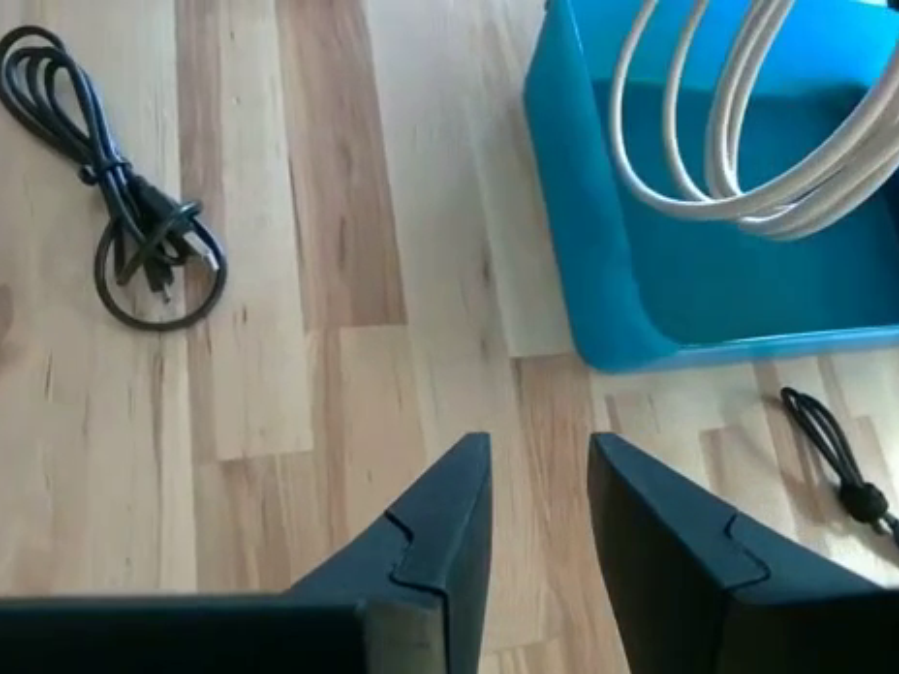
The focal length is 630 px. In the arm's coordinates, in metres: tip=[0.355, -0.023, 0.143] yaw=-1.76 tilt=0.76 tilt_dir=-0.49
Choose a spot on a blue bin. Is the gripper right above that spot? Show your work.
Blue bin: at (690, 293)
Going straight down, the gripper lands at: (408, 528)
Error right in the picture ~ 0.142 m
Error up in the picture ~ 0.123 m
Picture right, in the arm's axes = (cos(yaw), sin(yaw)) = (cos(-1.76), sin(-1.76)) = (-0.188, -0.982)
Picture up, in the arm's axes = (-sin(yaw), cos(yaw)) = (0.982, -0.188)
Move = error right * picture right + error up * picture up = 0.142 * (-0.188, -0.982) + 0.123 * (0.982, -0.188) = (0.094, -0.163) m
Target = tip + move = (0.355, -0.023) + (0.094, -0.163) = (0.449, -0.186) m
Length of the move = sqrt(0.094**2 + (-0.163)**2) = 0.188 m
Lined up (within 0.02 m)? 0.188 >= 0.02, so no
